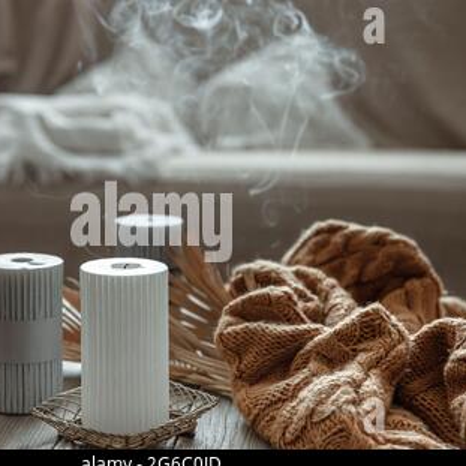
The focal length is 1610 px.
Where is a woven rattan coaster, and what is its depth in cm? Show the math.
Location: (78, 433)
Opposite edges: (36, 417), (218, 402)
Apparent size = sqrt((218 - 36)^2 + (417 - 402)^2) = 183 px
True size: about 14.7 cm
Depth = focal length * true size / apparent size = 1610 * 14.7 / 183 = 129.3 cm
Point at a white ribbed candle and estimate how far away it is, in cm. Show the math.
Location: (125, 345)
Opposite edges: (123, 258), (125, 433)
Apparent size = sqrt((125 - 123)^2 + (433 - 258)^2) = 175 px
True size: about 13.6 cm
Depth = focal length * true size / apparent size = 1610 * 13.6 / 175 = 125.1 cm
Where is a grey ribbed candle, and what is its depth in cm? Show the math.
Location: (21, 330)
Opposite edges: (18, 412), (24, 253)
Apparent size = sqrt((24 - 18)^2 + (412 - 253)^2) = 159 px
True size: about 13.3 cm
Depth = focal length * true size / apparent size = 1610 * 13.3 / 159 = 134.7 cm
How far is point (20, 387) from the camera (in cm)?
134.2
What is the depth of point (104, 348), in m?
1.246
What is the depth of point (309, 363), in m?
1.262
